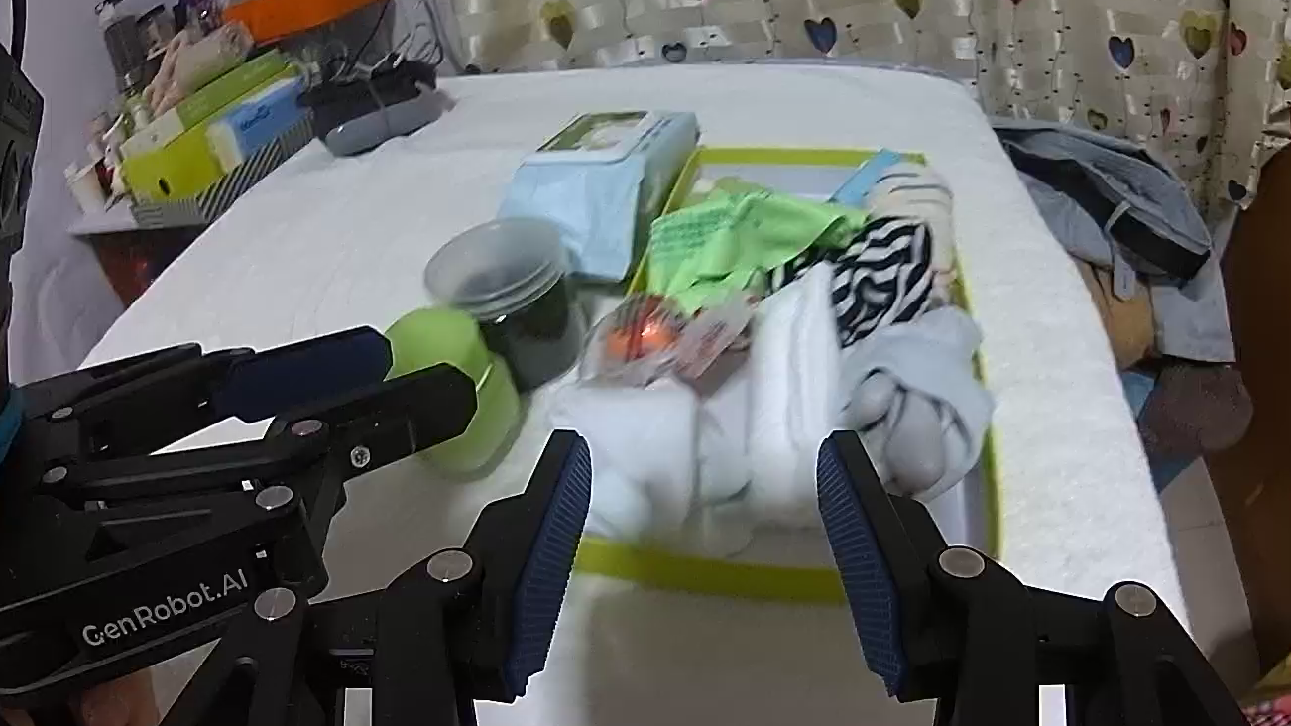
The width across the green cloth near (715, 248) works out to 1.7 in.
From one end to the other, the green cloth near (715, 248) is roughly 3.2 in.
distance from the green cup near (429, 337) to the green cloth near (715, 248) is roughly 5.0 in
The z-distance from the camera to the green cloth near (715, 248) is 10.5 in.
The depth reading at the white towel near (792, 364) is 8.8 in.
